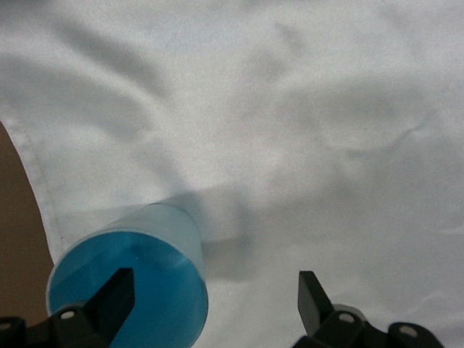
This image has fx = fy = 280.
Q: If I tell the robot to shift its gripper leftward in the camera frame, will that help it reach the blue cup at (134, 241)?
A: yes
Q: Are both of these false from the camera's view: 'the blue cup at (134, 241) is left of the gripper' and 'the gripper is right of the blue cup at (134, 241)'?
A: no
